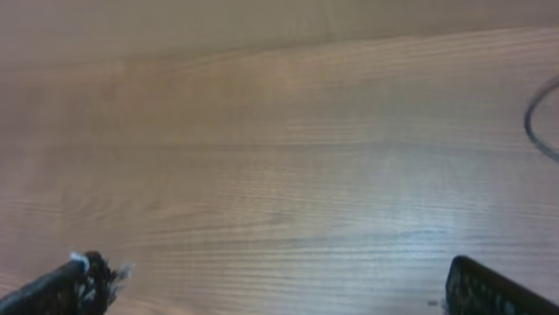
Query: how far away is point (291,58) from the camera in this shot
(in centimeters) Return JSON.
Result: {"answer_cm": 48.9}
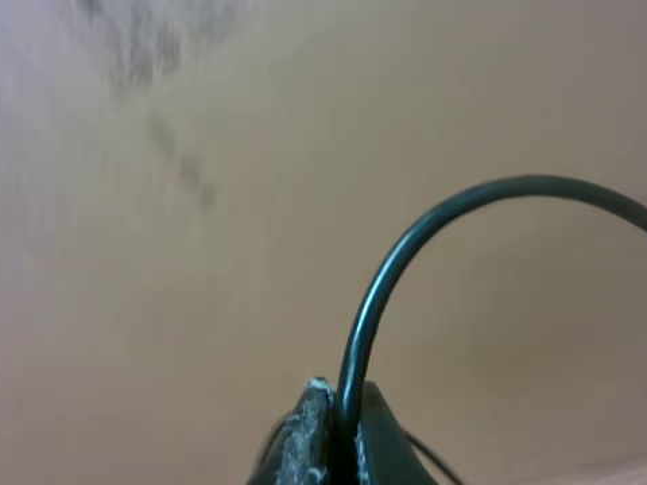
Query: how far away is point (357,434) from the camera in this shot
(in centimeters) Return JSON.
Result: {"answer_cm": 7.4}
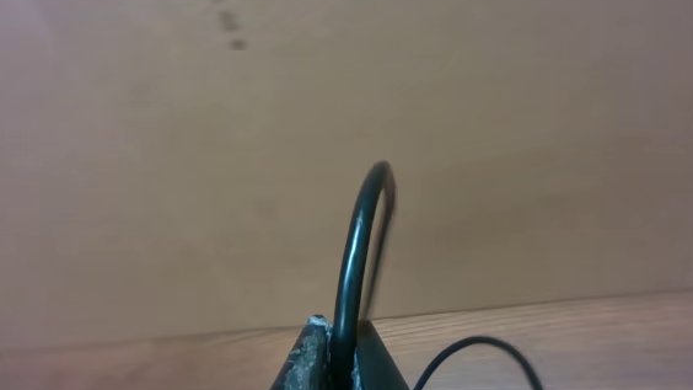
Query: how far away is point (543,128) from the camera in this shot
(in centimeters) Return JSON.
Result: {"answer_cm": 44.3}
